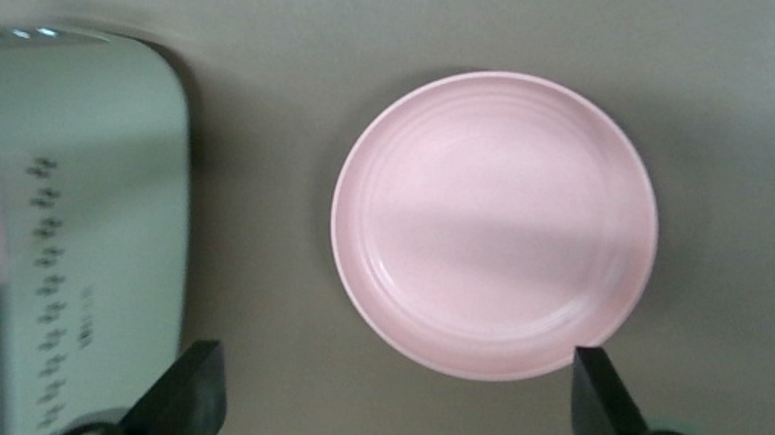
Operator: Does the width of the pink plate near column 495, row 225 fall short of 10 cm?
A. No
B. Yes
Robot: A.
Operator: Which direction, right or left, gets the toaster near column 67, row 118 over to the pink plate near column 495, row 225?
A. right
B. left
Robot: A.
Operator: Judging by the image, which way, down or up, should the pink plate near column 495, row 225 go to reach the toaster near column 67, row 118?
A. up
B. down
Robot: A.
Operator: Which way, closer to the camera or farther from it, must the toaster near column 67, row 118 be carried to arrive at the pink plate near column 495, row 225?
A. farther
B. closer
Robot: A.
